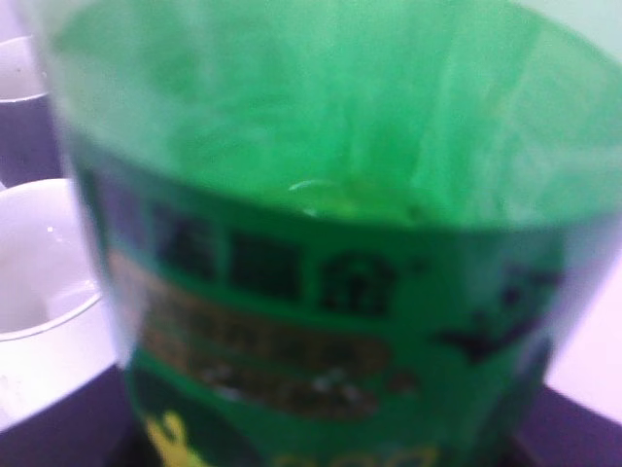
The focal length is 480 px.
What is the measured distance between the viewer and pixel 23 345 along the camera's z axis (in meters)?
0.164

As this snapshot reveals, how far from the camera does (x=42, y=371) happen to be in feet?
0.570

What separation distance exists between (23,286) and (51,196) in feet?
0.152

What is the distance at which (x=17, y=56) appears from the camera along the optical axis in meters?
0.296

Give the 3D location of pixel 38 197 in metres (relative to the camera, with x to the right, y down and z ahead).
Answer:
(-0.124, -0.008, 0.217)

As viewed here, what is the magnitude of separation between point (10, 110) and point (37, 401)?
0.160m

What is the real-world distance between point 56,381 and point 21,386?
1.2 cm

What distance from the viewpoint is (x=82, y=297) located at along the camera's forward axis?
0.241 meters

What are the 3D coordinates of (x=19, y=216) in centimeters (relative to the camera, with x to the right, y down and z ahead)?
(-13.1, 0.0, 21.5)

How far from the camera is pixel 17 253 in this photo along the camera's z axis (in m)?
0.218

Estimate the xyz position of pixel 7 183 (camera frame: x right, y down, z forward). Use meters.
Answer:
(-0.188, -0.020, 0.295)

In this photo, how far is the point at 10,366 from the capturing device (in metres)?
0.169

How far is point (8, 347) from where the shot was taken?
16.3cm

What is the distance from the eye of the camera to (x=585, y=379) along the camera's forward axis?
238 mm

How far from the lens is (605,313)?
0.866 feet
